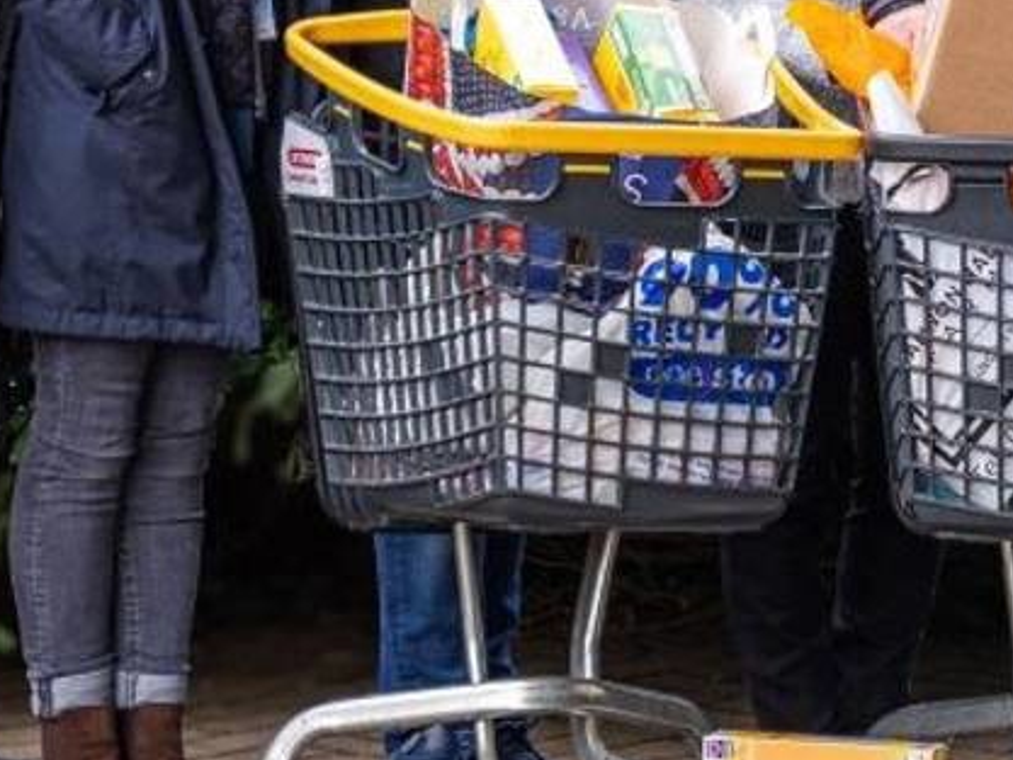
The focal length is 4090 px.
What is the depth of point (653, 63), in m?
5.000
